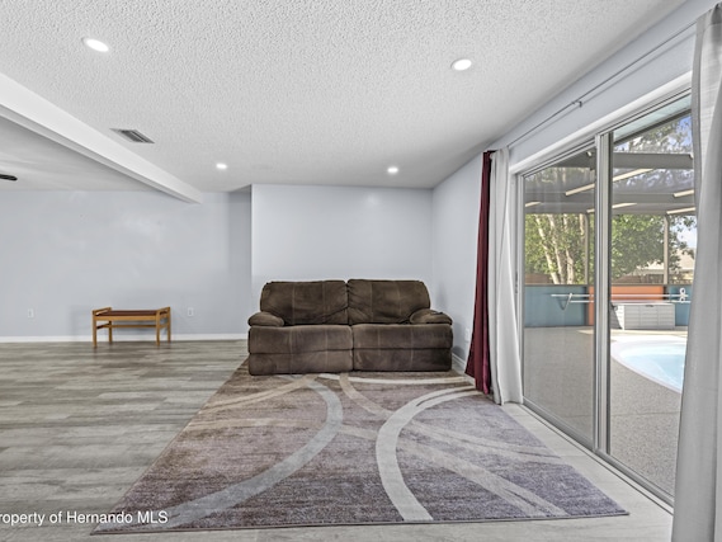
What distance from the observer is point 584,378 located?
259 cm

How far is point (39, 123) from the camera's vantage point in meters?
2.42

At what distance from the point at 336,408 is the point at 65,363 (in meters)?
3.67

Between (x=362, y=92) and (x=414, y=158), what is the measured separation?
5.40 ft

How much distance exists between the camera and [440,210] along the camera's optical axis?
5.16 metres

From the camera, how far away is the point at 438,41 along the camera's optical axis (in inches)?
74.5

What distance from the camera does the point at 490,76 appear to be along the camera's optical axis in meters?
2.26

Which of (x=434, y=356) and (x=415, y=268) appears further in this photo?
(x=415, y=268)

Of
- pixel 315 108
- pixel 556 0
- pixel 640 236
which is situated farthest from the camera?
pixel 315 108

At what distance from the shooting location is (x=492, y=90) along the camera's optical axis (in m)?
2.45

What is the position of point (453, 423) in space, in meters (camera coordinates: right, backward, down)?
(0.69, -2.75, 1.15)

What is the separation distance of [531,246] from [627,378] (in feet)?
3.85

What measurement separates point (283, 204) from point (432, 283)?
8.33ft

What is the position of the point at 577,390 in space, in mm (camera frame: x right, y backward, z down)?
(1543, -2649, 853)

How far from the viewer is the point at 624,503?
1876 millimetres

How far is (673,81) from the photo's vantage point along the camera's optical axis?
173cm

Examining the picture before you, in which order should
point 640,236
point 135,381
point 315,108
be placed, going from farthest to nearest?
1. point 135,381
2. point 315,108
3. point 640,236

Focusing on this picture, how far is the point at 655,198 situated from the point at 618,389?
1.35 m

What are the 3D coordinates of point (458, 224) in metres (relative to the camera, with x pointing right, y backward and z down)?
(1.19, -4.48, -0.58)

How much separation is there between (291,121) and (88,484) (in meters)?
2.75

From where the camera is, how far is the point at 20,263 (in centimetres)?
538

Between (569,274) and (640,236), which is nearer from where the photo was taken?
(640,236)

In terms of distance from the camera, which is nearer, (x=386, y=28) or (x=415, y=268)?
(x=386, y=28)
